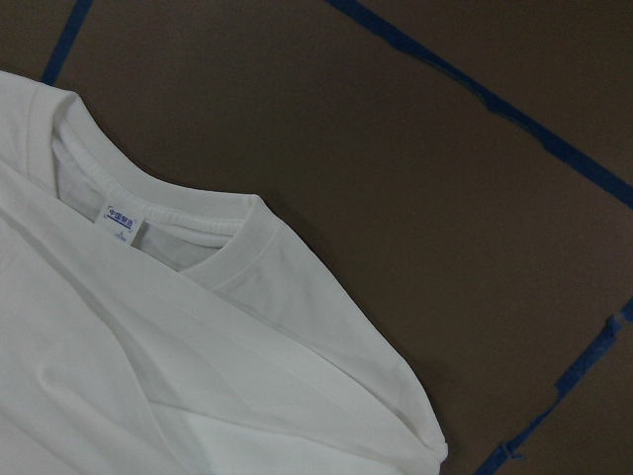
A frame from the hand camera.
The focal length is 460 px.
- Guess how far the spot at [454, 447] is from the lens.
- 12.1 in
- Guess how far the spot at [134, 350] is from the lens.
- 12.9 in
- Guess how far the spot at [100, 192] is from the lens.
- 12.5 in
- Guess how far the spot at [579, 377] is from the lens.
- 11.3 in
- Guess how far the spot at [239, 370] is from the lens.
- 12.5 in
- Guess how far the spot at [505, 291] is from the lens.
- 11.2 in
